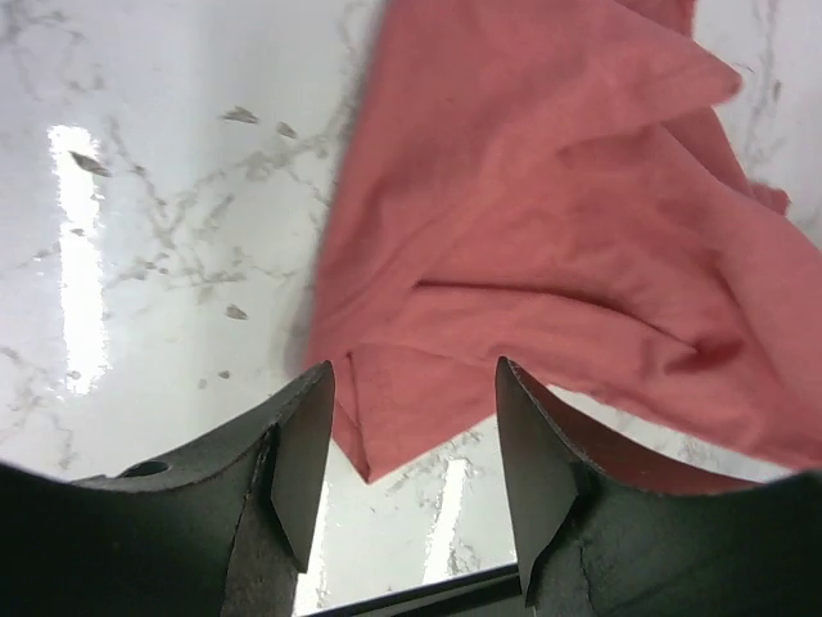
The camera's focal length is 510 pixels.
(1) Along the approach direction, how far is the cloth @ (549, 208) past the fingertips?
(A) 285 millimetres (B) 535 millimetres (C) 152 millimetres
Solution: (C) 152 millimetres
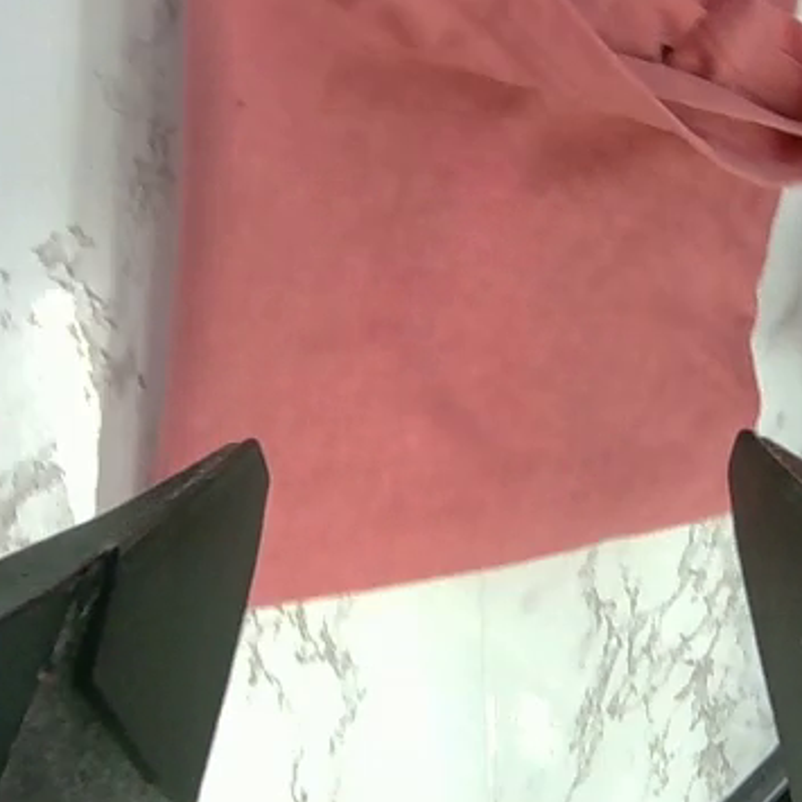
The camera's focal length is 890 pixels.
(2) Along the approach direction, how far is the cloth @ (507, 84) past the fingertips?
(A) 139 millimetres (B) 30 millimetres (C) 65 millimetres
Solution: (A) 139 millimetres
